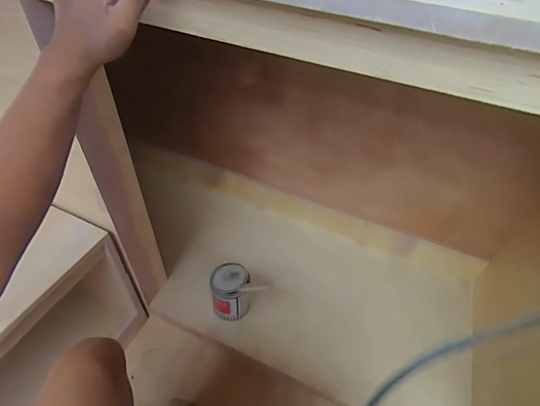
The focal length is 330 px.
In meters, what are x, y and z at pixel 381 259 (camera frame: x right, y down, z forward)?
(0.381, 0.194, 1.137)

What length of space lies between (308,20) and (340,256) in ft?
3.157

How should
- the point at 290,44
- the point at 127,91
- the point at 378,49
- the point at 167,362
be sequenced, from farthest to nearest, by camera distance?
the point at 127,91, the point at 167,362, the point at 290,44, the point at 378,49

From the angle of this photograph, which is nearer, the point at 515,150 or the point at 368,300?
the point at 515,150

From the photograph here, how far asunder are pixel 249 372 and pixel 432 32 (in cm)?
88.5

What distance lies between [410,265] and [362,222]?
0.208 meters

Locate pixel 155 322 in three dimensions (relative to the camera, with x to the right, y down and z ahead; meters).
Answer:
(-0.340, 0.354, 0.988)

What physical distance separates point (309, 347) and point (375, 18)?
97.3cm

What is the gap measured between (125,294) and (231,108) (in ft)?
2.188

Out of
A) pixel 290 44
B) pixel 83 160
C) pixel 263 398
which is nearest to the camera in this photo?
pixel 290 44

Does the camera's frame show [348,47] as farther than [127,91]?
No

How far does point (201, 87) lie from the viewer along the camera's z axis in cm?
112.0

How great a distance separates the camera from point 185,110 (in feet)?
4.026

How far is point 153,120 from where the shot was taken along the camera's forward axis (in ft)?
4.275

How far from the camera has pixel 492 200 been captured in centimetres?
92.5

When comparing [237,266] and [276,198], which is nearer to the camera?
[237,266]

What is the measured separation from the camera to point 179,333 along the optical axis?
96.9cm

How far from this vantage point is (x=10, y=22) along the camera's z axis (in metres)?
0.430

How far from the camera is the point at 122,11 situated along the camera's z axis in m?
0.314

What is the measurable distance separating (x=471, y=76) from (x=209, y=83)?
0.935m

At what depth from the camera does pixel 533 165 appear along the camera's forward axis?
2.714 feet

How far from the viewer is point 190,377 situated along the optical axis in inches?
35.29

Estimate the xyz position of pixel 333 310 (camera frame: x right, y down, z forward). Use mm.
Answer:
(207, 350, 1089)
